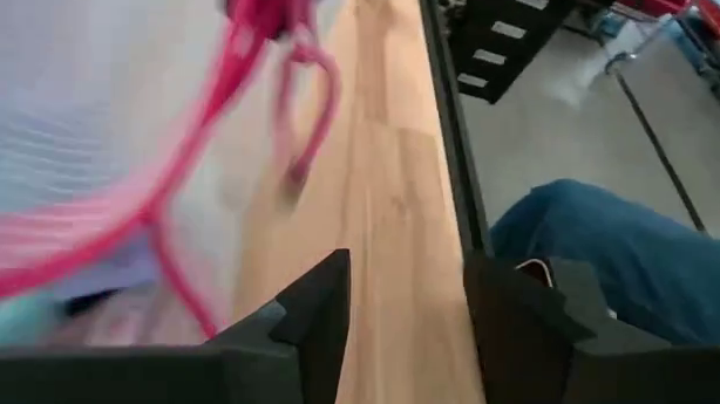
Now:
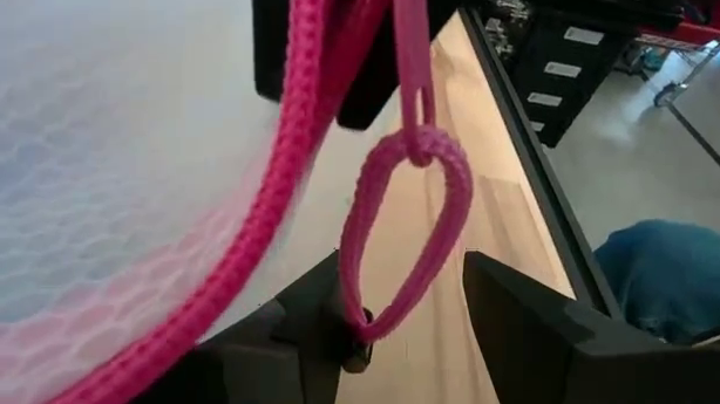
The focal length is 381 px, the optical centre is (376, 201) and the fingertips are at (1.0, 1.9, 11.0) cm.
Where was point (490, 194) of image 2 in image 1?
[406, 143]
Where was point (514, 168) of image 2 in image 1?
[432, 121]
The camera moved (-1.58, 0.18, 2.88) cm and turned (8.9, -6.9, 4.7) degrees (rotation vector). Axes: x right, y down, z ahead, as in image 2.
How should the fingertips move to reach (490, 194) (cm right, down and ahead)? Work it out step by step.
Match in image 1: (406, 143)
Lens distortion: small
With the camera's turn undone = (406, 143) rotated by (-8.9, 6.9, -4.7) degrees = (450, 198)
Shift in x = 450 - 490 = -40 px
Pixels from centre = 450 - 376 = 74 px
Depth = (focal length * move right - pixels from centre * move ahead) / shift = (381 * (-1.58) - 74 * 2.88) / (-40) = (-601.98 - 213.12) / (-40) = -815.1 / (-40) = 20.4 cm
Right of the camera = (x - centre x) * depth / focal length = (490 - 376) * 20.4 / 381 = 6.1 cm
Down from the camera = (y - centre y) * depth / focal length = (194 - 201) * 20.4 / 381 = -0.4 cm
From the fingertips = (right, down, depth) - fingertips = (6.1, -0.4, 20.4) - (1.0, 1.9, 11.0) = (5.1, -2.3, 9.4) cm
Between the fingers? no
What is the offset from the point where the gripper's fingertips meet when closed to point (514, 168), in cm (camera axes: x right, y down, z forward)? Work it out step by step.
Match in image 1: (432, 121)
Lens distortion: small
With the camera's turn undone = (432, 121) rotated by (-8.9, 6.9, -4.7) degrees = (474, 174)
Shift in x = 474 - 514 = -40 px
Pixels from centre = 474 - 376 = 98 px
Depth = (focal length * move right - pixels from centre * move ahead) / shift = (381 * (-1.58) - 98 * 2.88) / (-40) = (-601.98 - 282.24) / (-40) = -884.22 / (-40) = 22.1 cm
Right of the camera = (x - centre x) * depth / focal length = (514 - 376) * 22.1 / 381 = 8.0 cm
Down from the camera = (y - centre y) * depth / focal length = (168 - 201) * 22.1 / 381 = -1.9 cm
From the fingertips = (right, down, depth) - fingertips = (8.0, -1.9, 22.1) - (1.0, 1.9, 11.0) = (7.0, -3.8, 11.1) cm
Between the fingers? no
